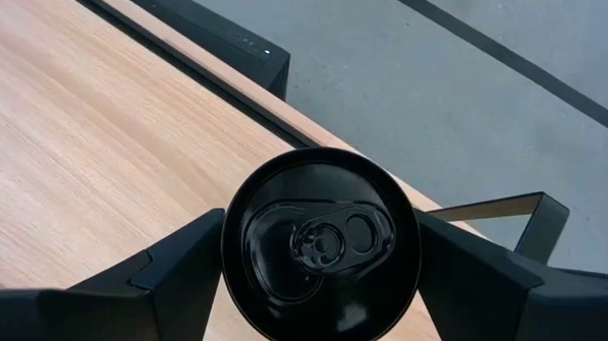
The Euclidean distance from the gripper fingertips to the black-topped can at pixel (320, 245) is 0.018 metres.
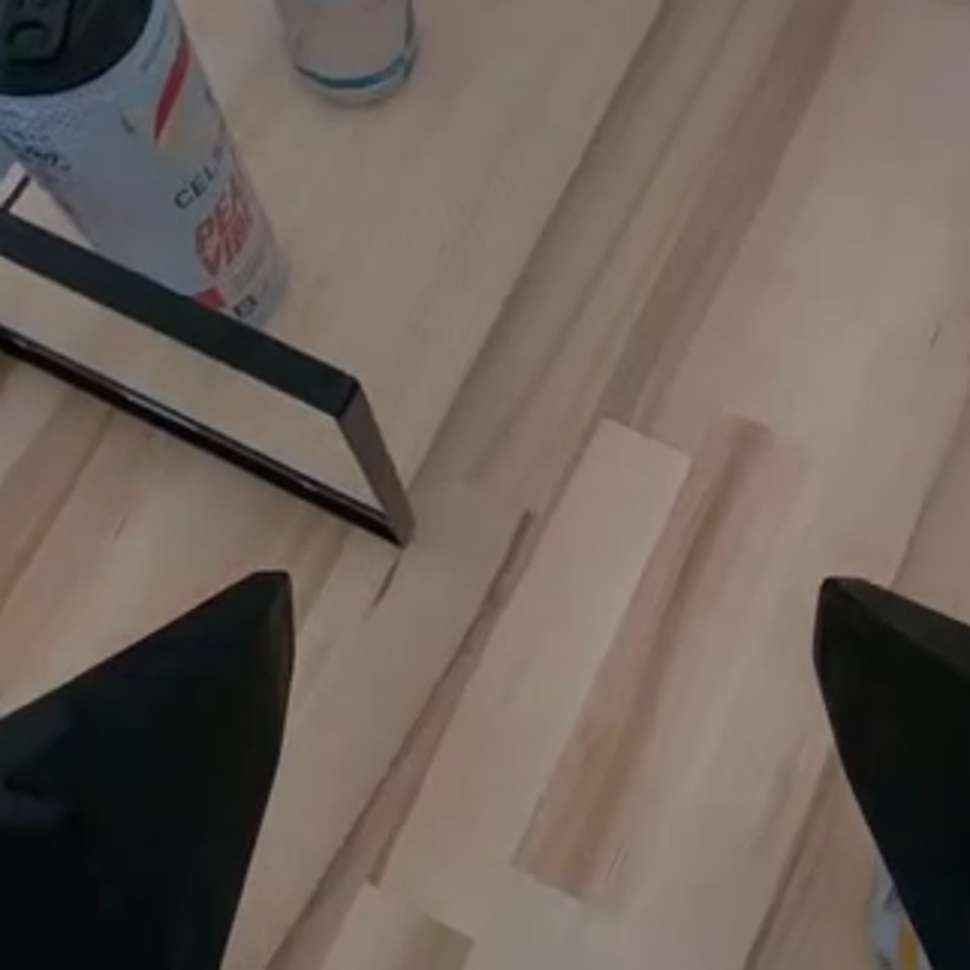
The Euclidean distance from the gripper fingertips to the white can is 0.193 metres.
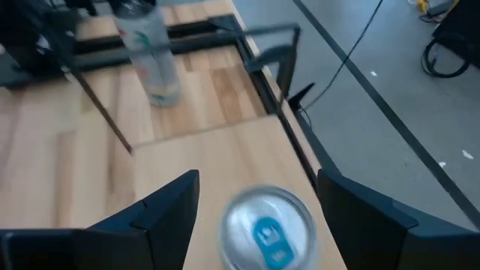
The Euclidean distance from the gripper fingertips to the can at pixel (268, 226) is 0.035 metres.
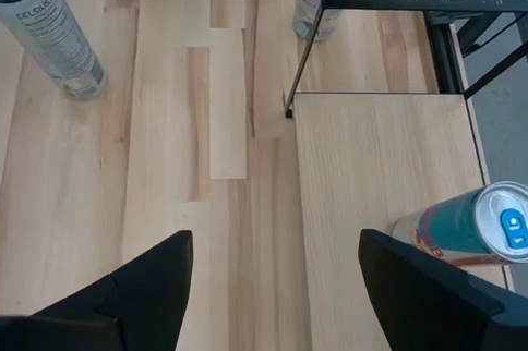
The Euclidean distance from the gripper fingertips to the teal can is 0.183 metres.
